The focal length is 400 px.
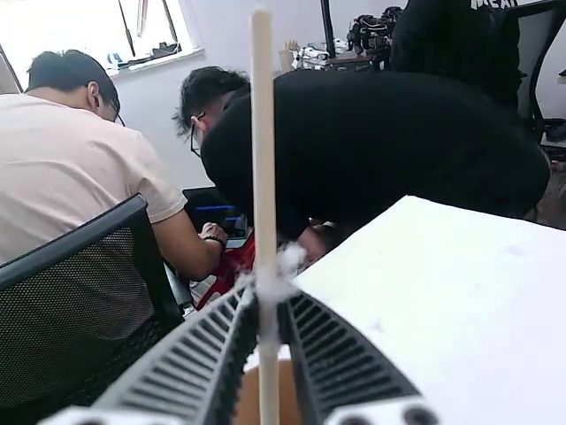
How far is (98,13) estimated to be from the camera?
1.949 m

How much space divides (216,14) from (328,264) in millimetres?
2037

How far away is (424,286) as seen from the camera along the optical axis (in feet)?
1.735

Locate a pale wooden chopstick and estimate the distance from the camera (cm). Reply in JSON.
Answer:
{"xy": [262, 177], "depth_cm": 12.3}

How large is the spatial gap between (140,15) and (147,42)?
128 millimetres

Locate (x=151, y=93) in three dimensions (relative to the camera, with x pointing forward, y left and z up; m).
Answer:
(2.067, 0.681, 0.614)

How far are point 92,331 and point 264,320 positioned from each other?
59.6cm

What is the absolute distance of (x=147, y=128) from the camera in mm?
2084

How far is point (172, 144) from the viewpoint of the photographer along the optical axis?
2187 millimetres

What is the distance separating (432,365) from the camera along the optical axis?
424mm

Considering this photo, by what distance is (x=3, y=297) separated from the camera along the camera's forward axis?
19.03 inches

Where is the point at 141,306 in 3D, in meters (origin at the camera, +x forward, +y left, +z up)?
(0.684, 0.242, -0.161)

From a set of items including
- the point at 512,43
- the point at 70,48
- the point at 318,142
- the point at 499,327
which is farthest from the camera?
the point at 70,48

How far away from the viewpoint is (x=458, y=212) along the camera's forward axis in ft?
2.172

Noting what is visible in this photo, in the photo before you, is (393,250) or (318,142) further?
(318,142)

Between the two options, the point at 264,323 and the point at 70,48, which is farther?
the point at 70,48

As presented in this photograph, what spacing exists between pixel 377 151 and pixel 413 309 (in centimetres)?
37.9

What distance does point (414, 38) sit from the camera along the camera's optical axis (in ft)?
4.505
